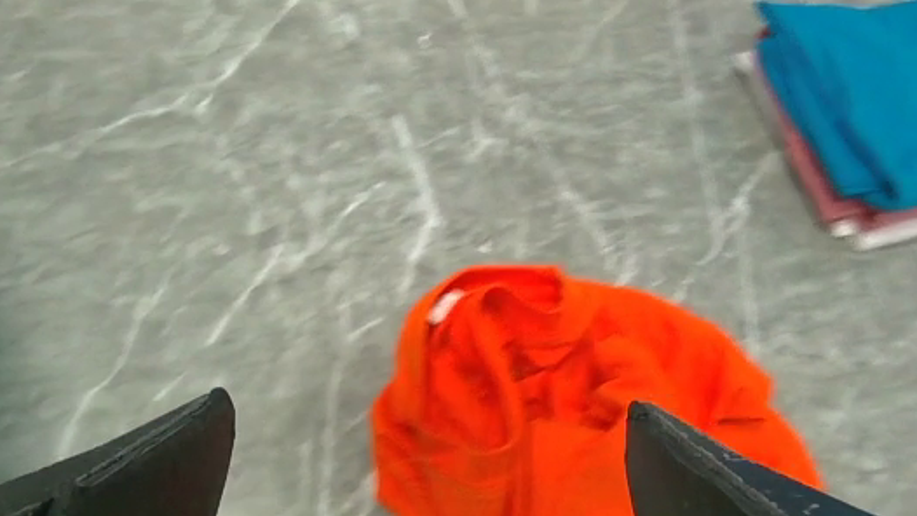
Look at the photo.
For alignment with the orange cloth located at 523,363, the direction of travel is right.
